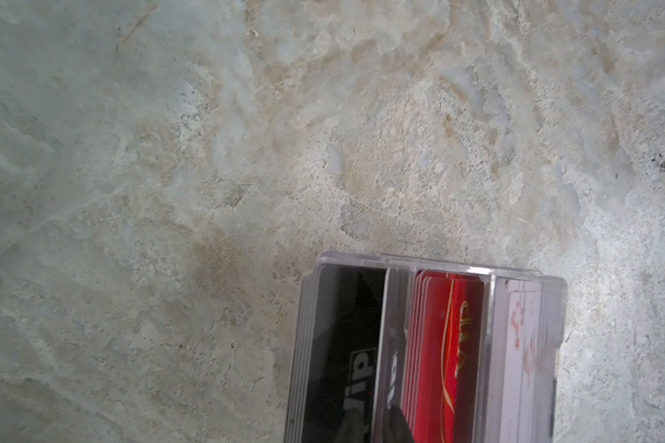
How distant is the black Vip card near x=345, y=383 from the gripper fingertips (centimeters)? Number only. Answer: 1.7
